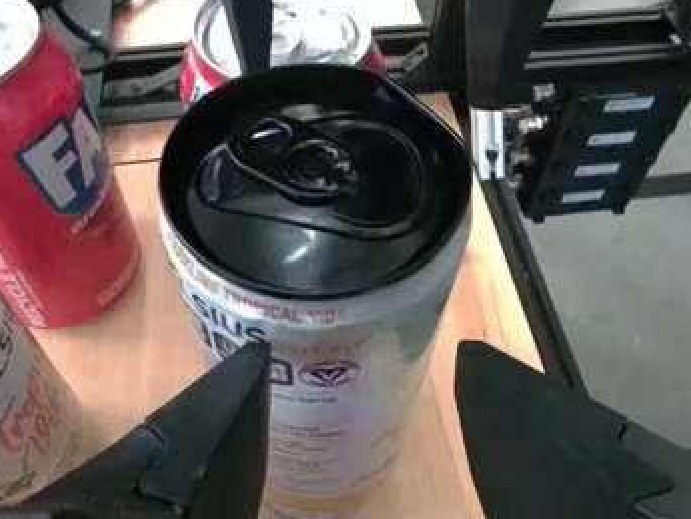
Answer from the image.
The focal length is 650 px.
What move in the plane at right angles to the fingers makes the tool tip face the red can located at (15, 155) head-on? No need to be exact. Spell it out. Answer: left four inches, up one inch
How far forward of the tool tip is the red can located at (15, 155), along the tool axis? No need to be exact. Spell it out. Answer: four inches
